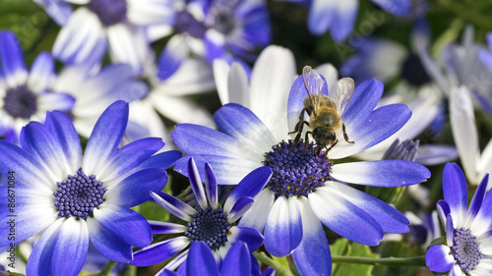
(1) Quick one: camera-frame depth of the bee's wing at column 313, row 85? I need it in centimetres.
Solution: Roughly 17 cm.
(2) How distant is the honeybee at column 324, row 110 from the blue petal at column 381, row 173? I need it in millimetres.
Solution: Roughly 17 mm.
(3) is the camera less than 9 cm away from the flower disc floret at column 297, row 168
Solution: No.
